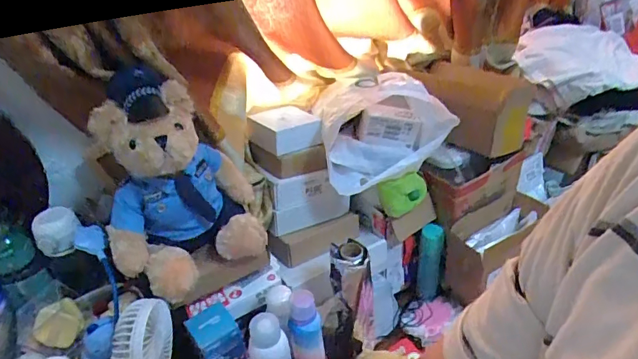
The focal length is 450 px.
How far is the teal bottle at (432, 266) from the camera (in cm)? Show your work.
Endpoints: (433, 222), (427, 301)
True span ≈ 16.0 cm
Apparent span = √((433 - 427)² + (301 - 222)²) = 79 px
Distance = focal length × true span / apparent span = 450 × 16.0 / 79 = 91.1 cm
